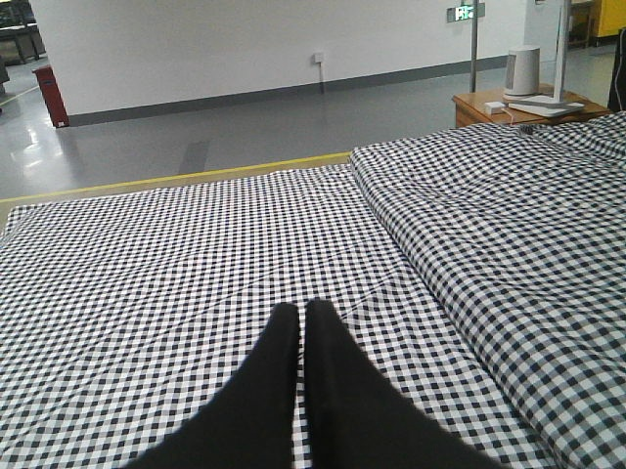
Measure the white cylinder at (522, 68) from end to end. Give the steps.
Real size: about 18.3 cm
Edge pixels: (521, 95), (523, 45)
Size in the image = sqrt((523 - 521)^2 + (95 - 45)^2) = 50 px
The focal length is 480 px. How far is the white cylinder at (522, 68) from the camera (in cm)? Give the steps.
Depth = focal length * real size / size in the image = 480 * 18.3 / 50 = 175.7 cm
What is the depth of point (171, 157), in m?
3.502
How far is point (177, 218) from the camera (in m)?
1.306
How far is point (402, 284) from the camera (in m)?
0.893
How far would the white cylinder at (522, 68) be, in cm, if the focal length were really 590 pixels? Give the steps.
Depth = focal length * real size / size in the image = 590 * 18.3 / 50 = 215.9 cm
